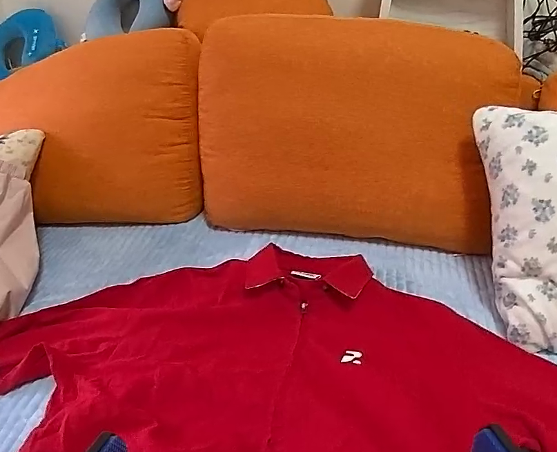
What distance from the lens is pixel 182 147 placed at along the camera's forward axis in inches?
32.03

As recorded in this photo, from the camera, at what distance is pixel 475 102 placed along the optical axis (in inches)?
25.96

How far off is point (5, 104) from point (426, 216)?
99.0cm

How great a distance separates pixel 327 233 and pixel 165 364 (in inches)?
16.20

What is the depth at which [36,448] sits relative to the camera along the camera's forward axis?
35.8 cm

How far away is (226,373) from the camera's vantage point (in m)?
0.486

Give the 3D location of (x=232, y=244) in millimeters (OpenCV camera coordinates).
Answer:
(-85, 35, 794)

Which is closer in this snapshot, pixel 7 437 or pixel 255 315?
pixel 7 437

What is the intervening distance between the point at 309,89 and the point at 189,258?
365 mm

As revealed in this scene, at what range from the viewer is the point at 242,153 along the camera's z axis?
0.757m

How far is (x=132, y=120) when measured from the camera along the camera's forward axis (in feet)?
2.579

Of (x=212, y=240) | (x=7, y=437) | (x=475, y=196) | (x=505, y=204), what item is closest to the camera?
(x=7, y=437)

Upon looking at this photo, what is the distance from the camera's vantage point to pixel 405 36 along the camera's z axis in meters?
0.670

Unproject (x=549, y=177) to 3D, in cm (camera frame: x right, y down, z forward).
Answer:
(38.1, -8.7, 51.8)

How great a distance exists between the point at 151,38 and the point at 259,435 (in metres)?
0.751

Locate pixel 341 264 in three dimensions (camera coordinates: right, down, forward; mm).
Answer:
(99, 60, 660)

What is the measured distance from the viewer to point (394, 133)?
0.691 meters

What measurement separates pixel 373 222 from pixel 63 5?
43.39 inches

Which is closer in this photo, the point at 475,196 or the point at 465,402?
the point at 465,402

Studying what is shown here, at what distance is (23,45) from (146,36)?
613 mm

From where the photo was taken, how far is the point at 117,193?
827 mm

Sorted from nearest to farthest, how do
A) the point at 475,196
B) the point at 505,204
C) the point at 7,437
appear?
1. the point at 7,437
2. the point at 505,204
3. the point at 475,196

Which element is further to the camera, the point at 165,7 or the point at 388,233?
the point at 165,7
